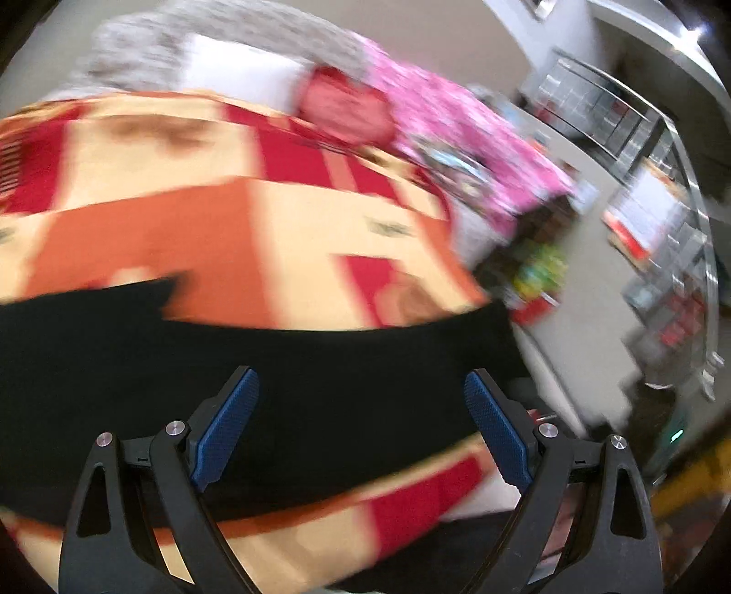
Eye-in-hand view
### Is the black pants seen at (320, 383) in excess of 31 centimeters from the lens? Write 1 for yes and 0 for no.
0

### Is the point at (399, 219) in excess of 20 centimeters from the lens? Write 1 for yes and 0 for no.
1

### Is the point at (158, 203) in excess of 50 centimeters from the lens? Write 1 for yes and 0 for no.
0

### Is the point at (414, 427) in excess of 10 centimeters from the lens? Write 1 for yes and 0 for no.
1

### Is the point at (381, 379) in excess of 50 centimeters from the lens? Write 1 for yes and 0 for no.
0

